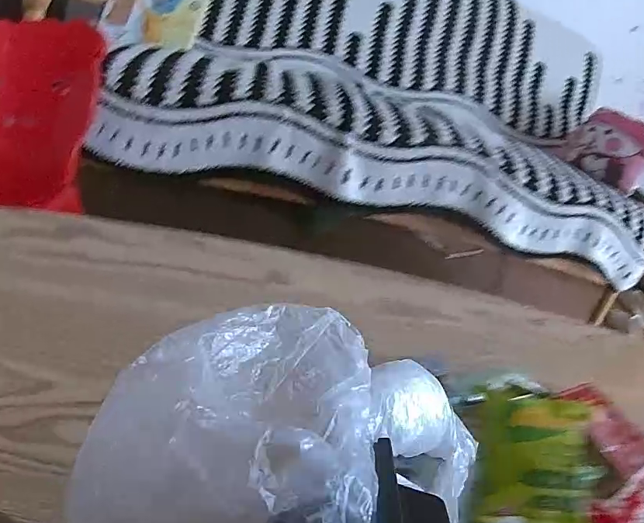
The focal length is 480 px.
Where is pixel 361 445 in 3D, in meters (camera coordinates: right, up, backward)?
(0.009, -0.040, -0.099)

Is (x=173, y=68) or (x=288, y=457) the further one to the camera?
(x=173, y=68)

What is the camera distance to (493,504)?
0.19m

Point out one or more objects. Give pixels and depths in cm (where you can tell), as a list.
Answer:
- clear plastic bag [226, 433]
- red box [614, 441]: 27.1 cm
- green snack packet [529, 456]: 19.9 cm

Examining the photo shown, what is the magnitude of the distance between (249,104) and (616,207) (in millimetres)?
920

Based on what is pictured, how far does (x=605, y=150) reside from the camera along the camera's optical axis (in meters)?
1.18

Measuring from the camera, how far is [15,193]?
2.286ft

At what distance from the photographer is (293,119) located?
2.904ft

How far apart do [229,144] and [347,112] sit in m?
0.24

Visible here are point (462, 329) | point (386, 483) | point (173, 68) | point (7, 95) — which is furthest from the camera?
point (173, 68)

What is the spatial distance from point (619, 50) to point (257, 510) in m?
2.12

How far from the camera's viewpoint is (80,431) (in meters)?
0.20

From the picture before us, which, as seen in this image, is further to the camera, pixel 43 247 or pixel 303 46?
pixel 303 46

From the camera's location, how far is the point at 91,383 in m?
0.23

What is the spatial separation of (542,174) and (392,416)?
104.9cm

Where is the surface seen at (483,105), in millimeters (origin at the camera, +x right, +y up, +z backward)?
(497, 508, -1400)

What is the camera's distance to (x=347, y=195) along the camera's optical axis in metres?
0.94

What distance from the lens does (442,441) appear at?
0.13 meters
